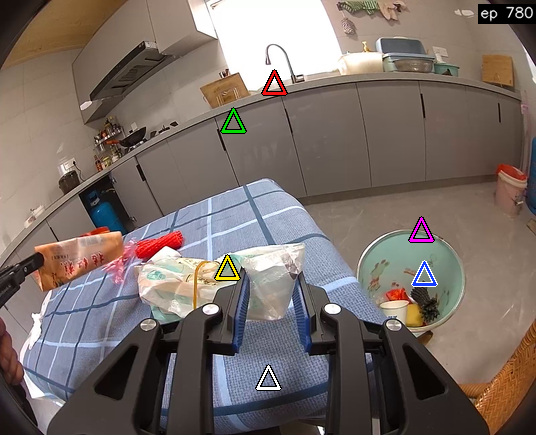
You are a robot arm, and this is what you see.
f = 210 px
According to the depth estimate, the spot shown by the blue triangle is 37.5 cm from the camera.
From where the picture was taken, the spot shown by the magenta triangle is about 86.6 cm away.
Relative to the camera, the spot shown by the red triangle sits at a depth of 142.3 cm.
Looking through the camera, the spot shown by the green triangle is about 113.1 cm away.
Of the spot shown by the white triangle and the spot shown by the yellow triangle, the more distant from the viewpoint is the spot shown by the white triangle.
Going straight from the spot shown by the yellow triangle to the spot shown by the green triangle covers 119.9 cm.
